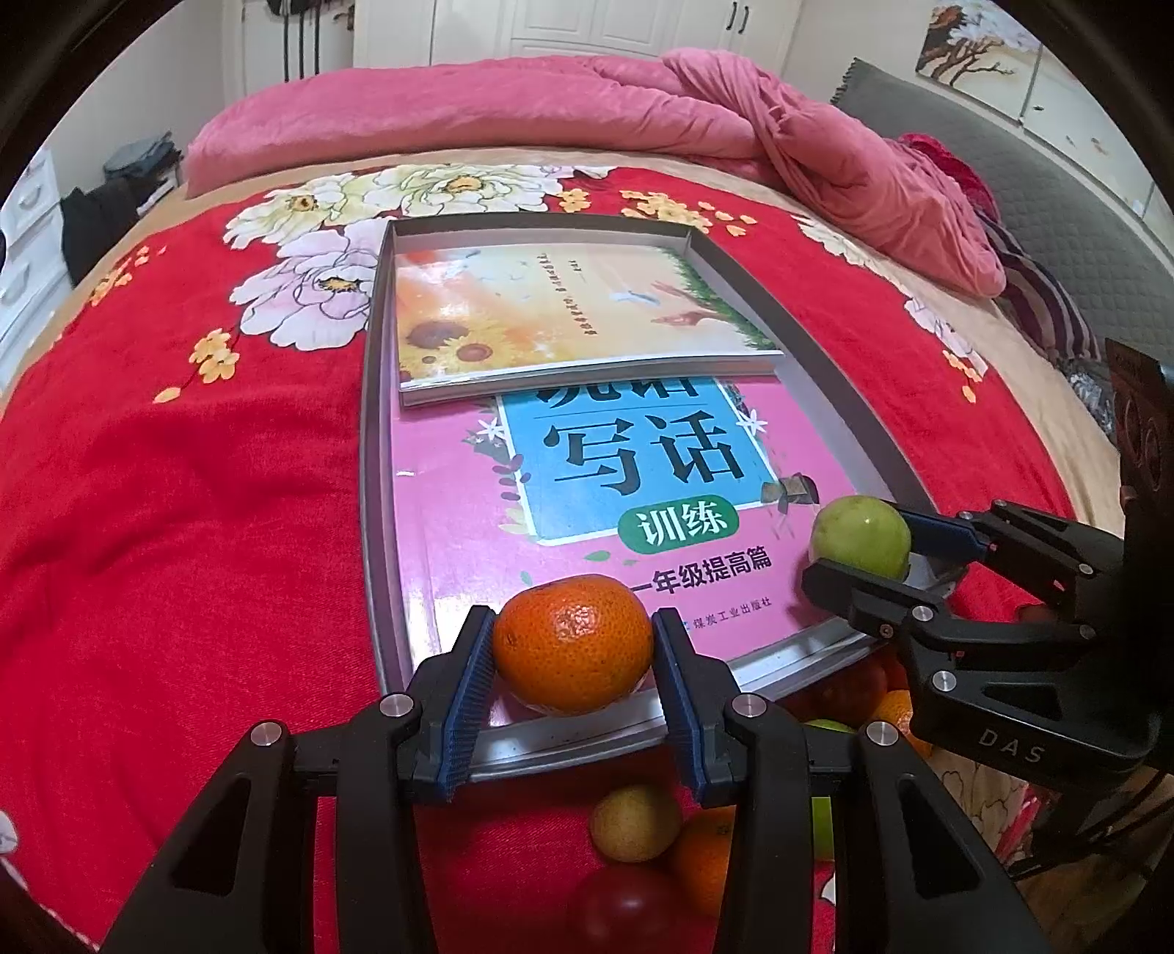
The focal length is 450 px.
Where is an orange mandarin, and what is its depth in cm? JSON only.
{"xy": [574, 643], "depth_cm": 9.8}
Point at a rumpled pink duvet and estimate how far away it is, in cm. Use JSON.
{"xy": [844, 162], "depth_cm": 41.4}
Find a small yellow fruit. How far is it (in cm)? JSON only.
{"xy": [635, 823], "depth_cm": 10.1}
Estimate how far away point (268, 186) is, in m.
0.359
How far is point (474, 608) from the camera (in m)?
0.112
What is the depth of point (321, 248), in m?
0.243
